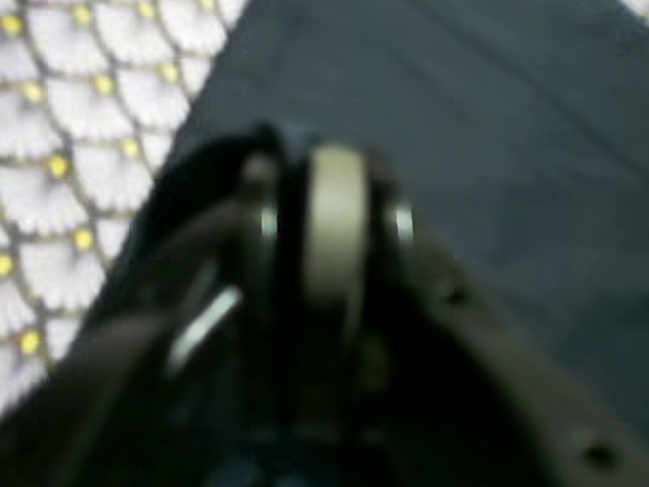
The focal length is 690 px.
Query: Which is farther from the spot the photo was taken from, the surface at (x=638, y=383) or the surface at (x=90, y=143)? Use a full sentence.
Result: Of the two, the surface at (x=638, y=383) and the surface at (x=90, y=143), the farther is the surface at (x=638, y=383).
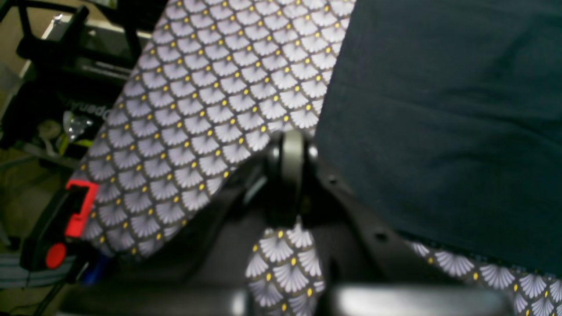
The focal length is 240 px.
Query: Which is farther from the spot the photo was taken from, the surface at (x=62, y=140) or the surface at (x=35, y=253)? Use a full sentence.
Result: Of the two, the surface at (x=62, y=140) and the surface at (x=35, y=253), the farther is the surface at (x=62, y=140).
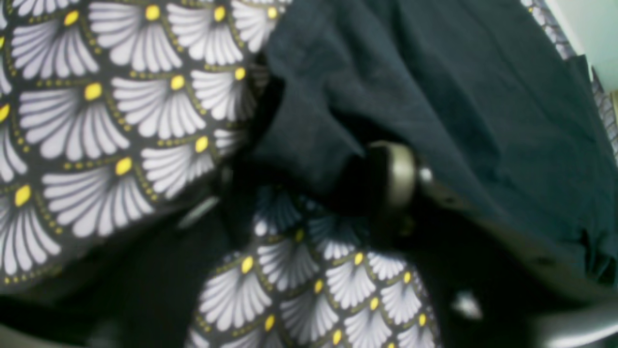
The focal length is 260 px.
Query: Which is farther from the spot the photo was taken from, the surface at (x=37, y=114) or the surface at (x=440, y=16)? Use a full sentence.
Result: Of the two, the surface at (x=37, y=114) and the surface at (x=440, y=16), the farther is the surface at (x=440, y=16).
